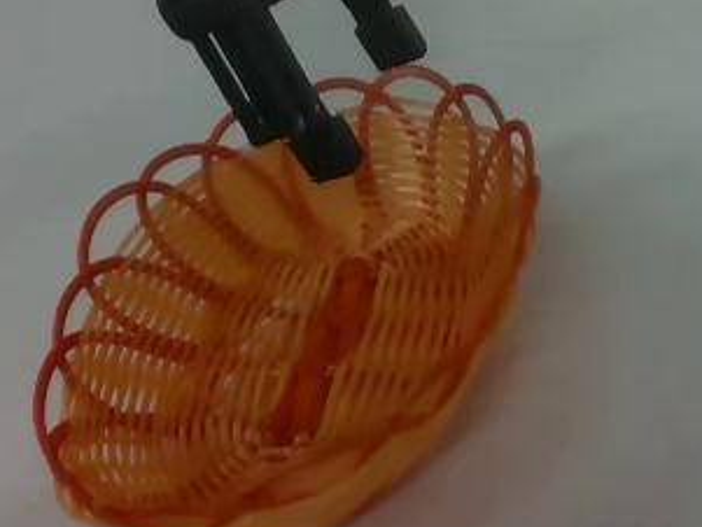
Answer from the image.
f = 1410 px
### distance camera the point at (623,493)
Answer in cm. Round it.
36 cm.

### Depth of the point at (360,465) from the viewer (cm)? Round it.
36 cm.

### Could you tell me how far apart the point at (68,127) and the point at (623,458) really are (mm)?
309 mm.

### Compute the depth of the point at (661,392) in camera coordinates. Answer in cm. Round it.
38 cm.

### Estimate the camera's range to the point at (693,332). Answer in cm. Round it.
40 cm.

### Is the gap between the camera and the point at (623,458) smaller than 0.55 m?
Yep.

